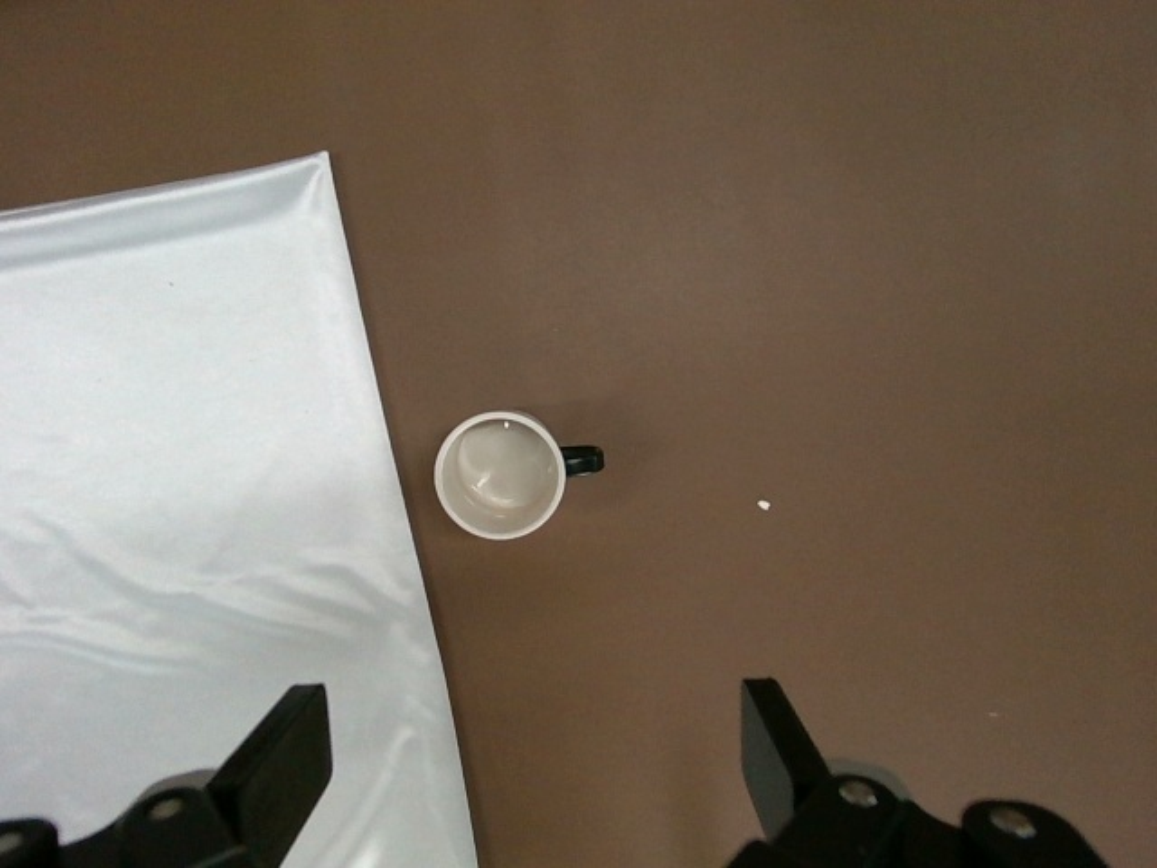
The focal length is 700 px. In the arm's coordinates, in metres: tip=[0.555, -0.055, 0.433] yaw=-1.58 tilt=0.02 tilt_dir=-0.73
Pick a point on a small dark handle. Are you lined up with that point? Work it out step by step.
Small dark handle: at (581, 460)
Going straight down, the gripper lands at: (556, 469)
Offset right in the image: about 0.019 m
Offset up in the image: about 0.004 m
Image right, in the arm's axes = (cos(yaw), sin(yaw)) = (cos(-1.58), sin(-1.58)) = (-0.009, -1.000)
Image up, in the arm's axes = (-sin(yaw), cos(yaw)) = (1.000, -0.009)
Move = offset right * image right + offset up * image up = 0.019 * (-0.009, -1.000) + 0.004 * (1.000, -0.009) = (0.004, -0.019) m
Goal = tip + move = (0.555, -0.055) + (0.004, -0.019) = (0.559, -0.074) m
Distance to move = sqrt(0.004^2 + (-0.019)^2) = 0.019 m
Lined up (within 0.02 m)? 0.019 < 0.02, so yes
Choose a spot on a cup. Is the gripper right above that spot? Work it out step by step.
Cup: at (499, 469)
Going straight down, the gripper lands at: (556, 469)
Offset right in the image: about -0.049 m
Offset up in the image: about -0.010 m
Image right, in the arm's axes = (cos(yaw), sin(yaw)) = (cos(-1.58), sin(-1.58)) = (-0.009, -1.000)
Image up, in the arm's axes = (-sin(yaw), cos(yaw)) = (1.000, -0.009)
Move = offset right * image right + offset up * image up = -0.049 * (-0.009, -1.000) + (-0.010) * (1.000, -0.009) = (-0.010, 0.049) m
Goal = tip + move = (0.555, -0.055) + (-0.010, 0.049) = (0.545, -0.006) m
Distance to move = sqrt((-0.010)^2 + 0.049^2) = 0.050 m
Lined up (within 0.02 m)? 0.050 >= 0.02, so no
